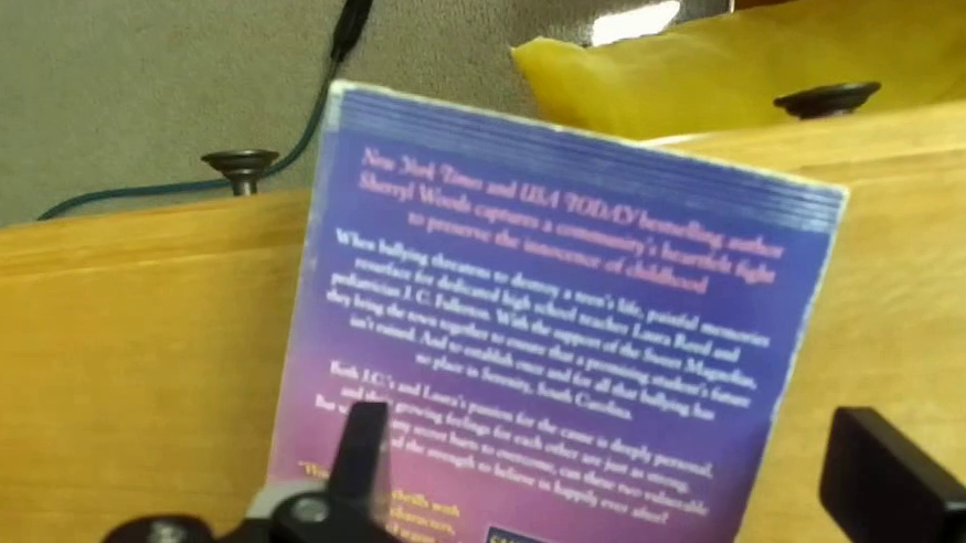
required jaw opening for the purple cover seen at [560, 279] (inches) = 4.0
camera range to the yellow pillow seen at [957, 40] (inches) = 16.6
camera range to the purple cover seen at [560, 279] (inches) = 6.5
